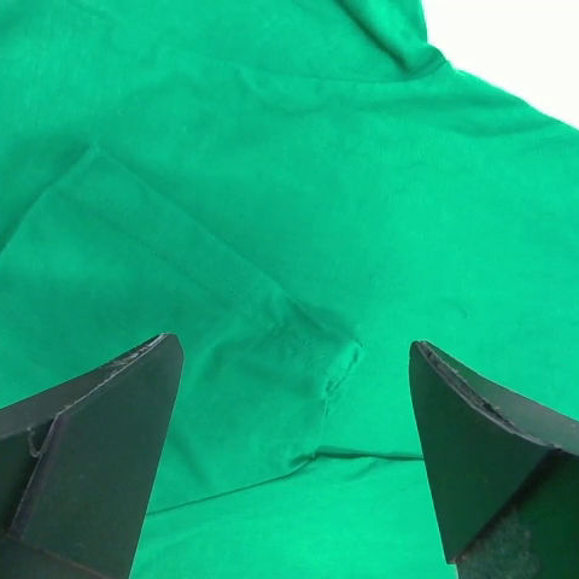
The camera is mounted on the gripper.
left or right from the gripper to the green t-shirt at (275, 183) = left
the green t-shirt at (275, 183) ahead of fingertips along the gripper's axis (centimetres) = 8.9
